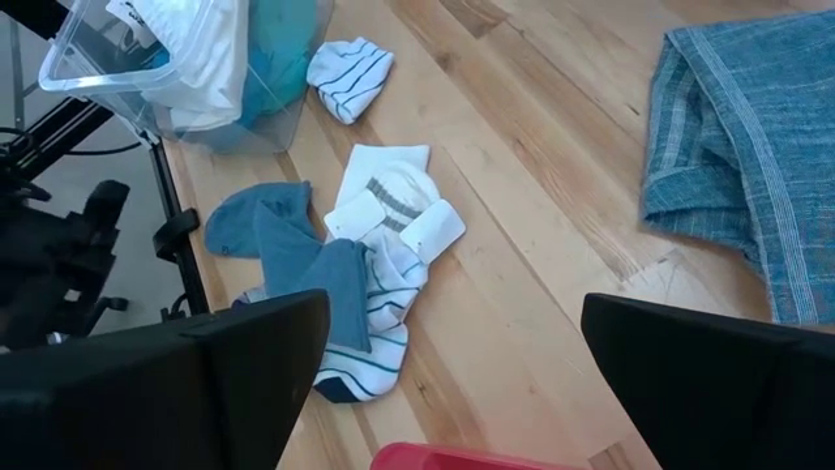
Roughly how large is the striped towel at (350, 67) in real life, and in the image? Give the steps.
Actual size ≈ 8.4 cm
Edge pixels: (322, 103), (371, 43)
Size in pixels = √((371 − 322)² + (103 − 43)²) = 77 px
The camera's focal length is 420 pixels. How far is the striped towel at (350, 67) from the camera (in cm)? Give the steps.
Distance from the camera = focal length × actual size ÷ size in pixels = 420 × 8.4 ÷ 77 = 45.8 cm
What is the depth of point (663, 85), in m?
0.319
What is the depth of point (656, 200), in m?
0.286
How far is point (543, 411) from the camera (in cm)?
28.5
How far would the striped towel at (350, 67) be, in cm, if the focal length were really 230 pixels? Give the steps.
Distance from the camera = focal length × actual size ÷ size in pixels = 230 × 8.4 ÷ 77 = 25.1 cm
